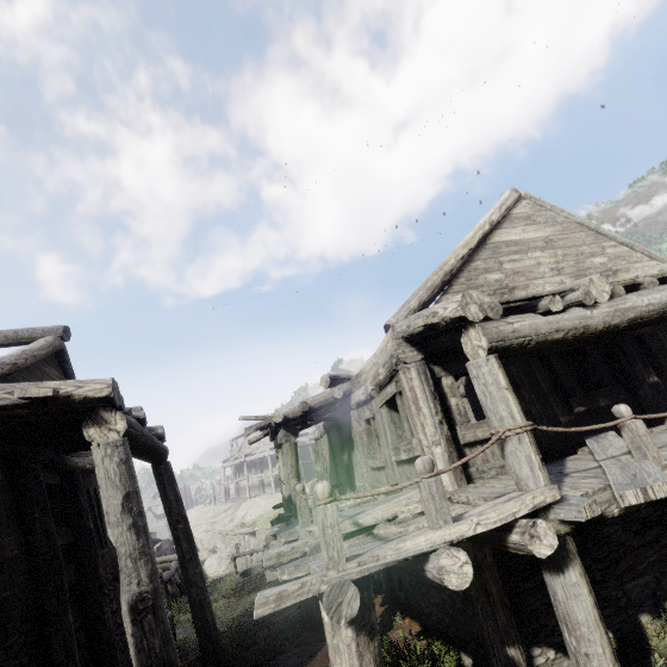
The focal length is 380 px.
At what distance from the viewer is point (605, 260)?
917cm

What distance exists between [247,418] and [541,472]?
9.04 meters

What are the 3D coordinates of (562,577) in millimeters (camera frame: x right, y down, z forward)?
(2353, 2497, 3687)

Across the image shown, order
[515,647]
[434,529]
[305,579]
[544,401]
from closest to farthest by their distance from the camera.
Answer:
[305,579], [434,529], [515,647], [544,401]

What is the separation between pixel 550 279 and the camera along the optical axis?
871 cm

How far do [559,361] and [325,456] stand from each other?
11979 mm

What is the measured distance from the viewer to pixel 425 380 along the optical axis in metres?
6.60

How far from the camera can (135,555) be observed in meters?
4.82

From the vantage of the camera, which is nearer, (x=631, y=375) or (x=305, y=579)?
(x=305, y=579)

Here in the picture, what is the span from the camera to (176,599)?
2371 cm

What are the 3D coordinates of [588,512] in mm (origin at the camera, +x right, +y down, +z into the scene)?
(2556, 1793, 3610)

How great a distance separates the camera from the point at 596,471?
486 centimetres

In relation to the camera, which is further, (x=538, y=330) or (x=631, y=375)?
(x=631, y=375)

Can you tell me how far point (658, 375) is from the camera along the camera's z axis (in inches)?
307

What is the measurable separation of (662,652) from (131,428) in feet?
28.1

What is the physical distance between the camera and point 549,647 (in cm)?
534

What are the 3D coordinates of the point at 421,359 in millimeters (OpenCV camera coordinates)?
(1644, 491, 6978)

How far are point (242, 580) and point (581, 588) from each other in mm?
23214

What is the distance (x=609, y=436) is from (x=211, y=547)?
45863 millimetres

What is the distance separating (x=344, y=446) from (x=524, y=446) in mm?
9168

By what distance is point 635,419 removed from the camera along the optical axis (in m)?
4.61

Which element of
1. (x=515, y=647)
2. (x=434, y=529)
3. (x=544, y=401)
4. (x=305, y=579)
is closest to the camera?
(x=305, y=579)
